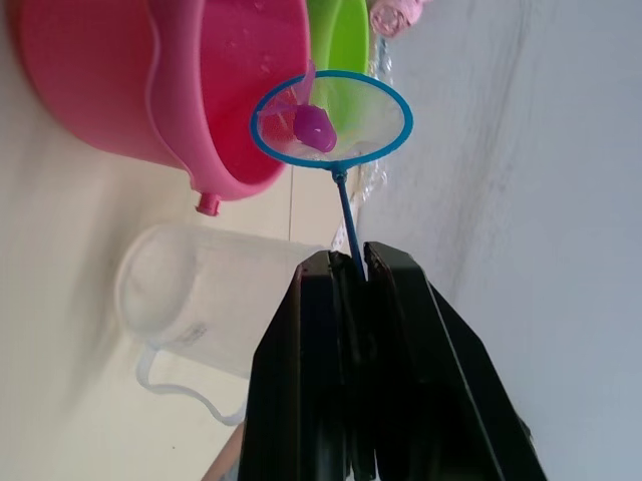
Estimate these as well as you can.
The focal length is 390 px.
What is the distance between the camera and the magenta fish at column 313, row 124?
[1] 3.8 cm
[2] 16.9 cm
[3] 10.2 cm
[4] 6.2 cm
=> [2]
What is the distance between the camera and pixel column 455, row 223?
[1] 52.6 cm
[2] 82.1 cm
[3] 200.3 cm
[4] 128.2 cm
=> [2]
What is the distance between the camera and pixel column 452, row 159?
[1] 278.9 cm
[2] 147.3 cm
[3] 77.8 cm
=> [3]
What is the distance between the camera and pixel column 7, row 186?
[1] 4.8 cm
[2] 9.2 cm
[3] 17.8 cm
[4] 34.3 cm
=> [3]
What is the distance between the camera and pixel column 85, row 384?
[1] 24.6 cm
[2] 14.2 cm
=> [1]
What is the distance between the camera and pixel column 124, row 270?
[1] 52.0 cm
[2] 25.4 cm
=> [2]
